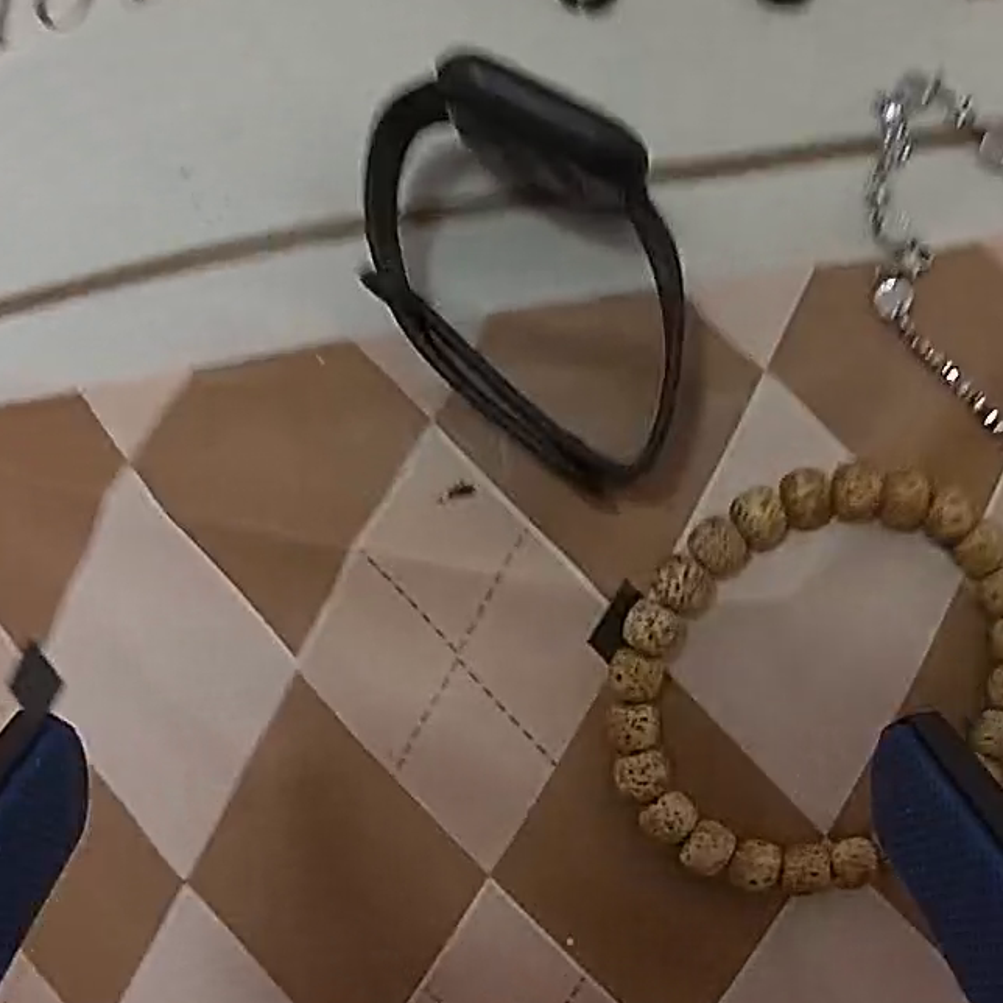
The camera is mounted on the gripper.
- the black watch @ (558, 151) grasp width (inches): 2.8
